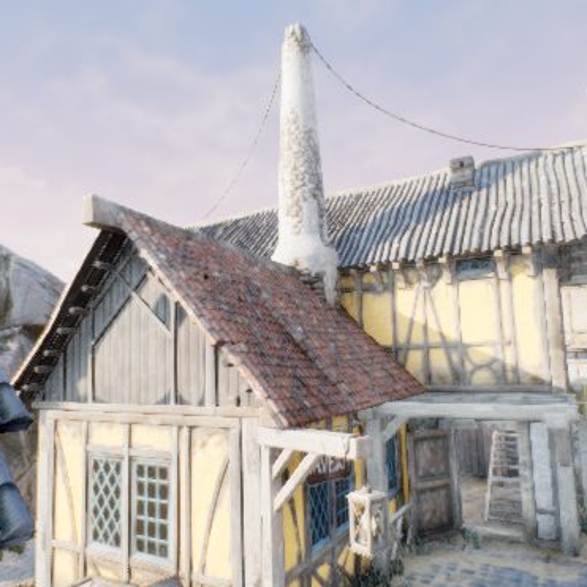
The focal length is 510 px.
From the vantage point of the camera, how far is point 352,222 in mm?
14093

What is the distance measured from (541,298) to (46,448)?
9591mm

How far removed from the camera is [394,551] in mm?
9110

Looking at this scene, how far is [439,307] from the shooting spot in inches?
452

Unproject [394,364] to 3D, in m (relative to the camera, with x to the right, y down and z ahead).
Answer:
(2.19, 1.59, 11.27)

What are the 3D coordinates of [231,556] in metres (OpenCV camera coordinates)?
(-0.74, 3.12, 5.85)

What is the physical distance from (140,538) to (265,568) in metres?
1.95

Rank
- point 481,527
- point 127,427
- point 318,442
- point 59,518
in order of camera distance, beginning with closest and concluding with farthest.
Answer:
point 318,442 < point 127,427 < point 59,518 < point 481,527

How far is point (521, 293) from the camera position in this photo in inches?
423

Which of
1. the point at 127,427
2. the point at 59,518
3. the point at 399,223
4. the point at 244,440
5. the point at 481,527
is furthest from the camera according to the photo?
the point at 399,223

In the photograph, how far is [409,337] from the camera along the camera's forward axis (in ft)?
38.3

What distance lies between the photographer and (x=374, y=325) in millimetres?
12094

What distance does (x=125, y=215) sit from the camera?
6991mm

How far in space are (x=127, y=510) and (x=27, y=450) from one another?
5.91 metres

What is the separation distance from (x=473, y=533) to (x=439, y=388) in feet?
9.57

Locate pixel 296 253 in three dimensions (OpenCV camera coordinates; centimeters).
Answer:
(4, -89, 1176)

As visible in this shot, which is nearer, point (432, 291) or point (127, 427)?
point (127, 427)

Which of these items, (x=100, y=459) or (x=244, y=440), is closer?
(x=244, y=440)

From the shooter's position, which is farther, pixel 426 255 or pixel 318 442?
pixel 426 255

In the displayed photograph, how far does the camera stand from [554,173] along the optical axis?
12.4m

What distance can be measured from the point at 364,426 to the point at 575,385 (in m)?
6.47

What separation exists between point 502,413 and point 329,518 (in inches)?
120

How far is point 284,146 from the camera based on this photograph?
1263 cm
